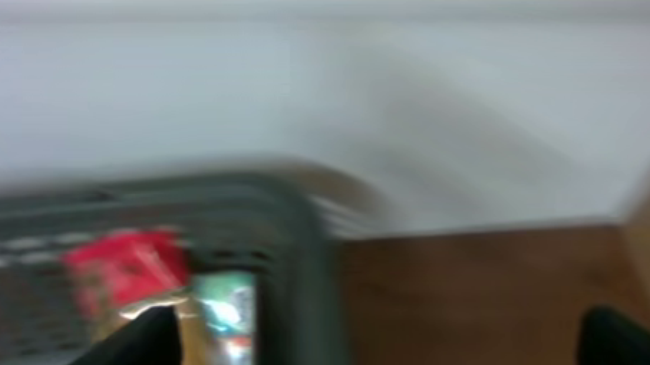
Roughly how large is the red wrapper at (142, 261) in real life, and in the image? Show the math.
Real size ≈ 8.8 cm
Edges: (78, 285), (180, 247)
Size in the image = √((180 - 78)² + (285 - 247)²) = 109 px
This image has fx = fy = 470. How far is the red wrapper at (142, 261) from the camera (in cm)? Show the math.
Distance = focal length × real size / size in the image = 470 × 8.8 / 109 = 37.9 cm
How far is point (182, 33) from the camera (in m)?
0.382
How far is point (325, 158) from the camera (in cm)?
52.6
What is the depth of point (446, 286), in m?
0.634
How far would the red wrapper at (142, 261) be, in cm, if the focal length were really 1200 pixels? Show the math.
Distance = focal length × real size / size in the image = 1200 × 8.8 / 109 = 96.9 cm
